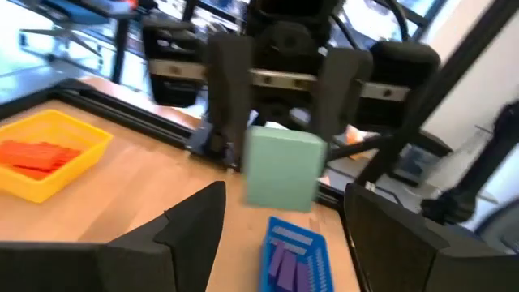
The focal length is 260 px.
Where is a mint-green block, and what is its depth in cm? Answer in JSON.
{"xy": [285, 152], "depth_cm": 10.6}
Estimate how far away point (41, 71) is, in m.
2.22
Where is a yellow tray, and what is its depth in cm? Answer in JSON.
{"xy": [51, 126], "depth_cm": 45.9}
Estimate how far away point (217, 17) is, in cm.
299.8
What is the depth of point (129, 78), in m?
2.61
